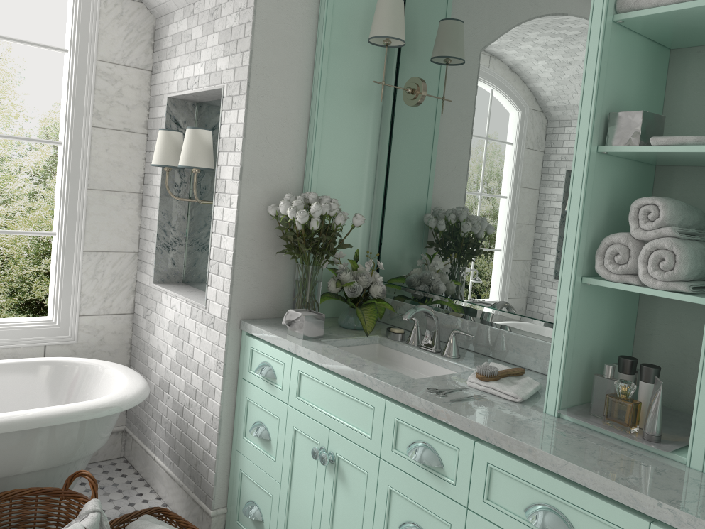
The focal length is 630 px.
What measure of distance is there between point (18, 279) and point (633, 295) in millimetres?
7961

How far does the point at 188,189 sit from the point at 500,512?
2.64 m

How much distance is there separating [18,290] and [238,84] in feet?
21.6

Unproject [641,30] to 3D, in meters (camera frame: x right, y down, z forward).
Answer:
(0.93, -0.75, 1.99)

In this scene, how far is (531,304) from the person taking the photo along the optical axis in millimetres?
2611

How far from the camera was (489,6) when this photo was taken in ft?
9.13

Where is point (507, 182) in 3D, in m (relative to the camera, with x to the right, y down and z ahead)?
(0.67, -0.35, 2.70)

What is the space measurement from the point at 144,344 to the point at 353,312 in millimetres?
1478

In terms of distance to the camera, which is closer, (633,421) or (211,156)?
(211,156)

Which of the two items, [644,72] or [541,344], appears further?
[541,344]

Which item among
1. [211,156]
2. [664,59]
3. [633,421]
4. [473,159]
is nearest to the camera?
[664,59]

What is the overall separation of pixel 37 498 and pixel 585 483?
2.13m

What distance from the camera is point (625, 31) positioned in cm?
198

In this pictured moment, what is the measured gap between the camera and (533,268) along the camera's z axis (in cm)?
260

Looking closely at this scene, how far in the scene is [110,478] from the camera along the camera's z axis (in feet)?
12.3

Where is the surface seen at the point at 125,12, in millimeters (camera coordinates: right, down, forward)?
(-1337, -1483, 3641)

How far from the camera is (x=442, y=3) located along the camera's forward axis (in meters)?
3.00

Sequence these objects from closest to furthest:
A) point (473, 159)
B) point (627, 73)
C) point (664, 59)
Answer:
1. point (627, 73)
2. point (664, 59)
3. point (473, 159)

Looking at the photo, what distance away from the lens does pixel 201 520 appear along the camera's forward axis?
3.19m

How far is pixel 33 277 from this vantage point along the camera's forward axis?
27.1 feet

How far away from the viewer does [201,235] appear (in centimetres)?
363

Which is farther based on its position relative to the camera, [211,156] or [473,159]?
[211,156]

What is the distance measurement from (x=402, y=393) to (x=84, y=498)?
141 centimetres
